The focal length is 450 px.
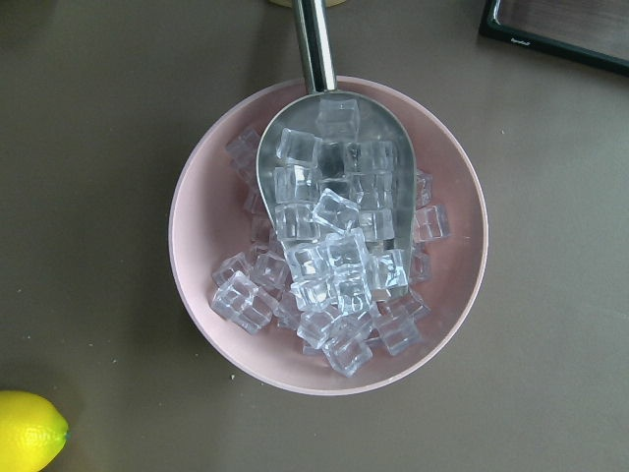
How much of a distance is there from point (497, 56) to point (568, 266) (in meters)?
0.19

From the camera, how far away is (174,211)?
280 millimetres

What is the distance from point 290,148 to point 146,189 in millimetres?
153

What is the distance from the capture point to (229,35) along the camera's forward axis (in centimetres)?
37.6

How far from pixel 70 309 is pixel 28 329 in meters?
0.04

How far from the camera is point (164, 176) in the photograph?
0.38 m

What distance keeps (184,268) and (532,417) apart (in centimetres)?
31.4

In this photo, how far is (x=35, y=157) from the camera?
374mm

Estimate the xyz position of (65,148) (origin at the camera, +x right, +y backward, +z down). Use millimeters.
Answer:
(-207, -375, -71)

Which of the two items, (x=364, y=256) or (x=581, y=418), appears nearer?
(x=364, y=256)

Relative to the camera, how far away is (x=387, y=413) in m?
0.38

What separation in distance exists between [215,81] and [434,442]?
0.35 m

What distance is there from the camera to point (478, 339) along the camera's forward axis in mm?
383

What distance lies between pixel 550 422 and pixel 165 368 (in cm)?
32.9

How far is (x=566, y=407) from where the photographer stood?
385 millimetres

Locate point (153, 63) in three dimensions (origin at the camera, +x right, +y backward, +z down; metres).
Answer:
(-0.134, -0.375, -0.141)

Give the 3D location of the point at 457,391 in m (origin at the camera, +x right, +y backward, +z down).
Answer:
(0.120, -0.384, 0.133)

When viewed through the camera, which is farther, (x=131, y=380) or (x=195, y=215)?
(x=131, y=380)

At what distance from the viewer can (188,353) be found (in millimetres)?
380

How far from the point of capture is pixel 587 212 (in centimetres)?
38.3

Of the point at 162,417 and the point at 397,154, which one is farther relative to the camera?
the point at 162,417
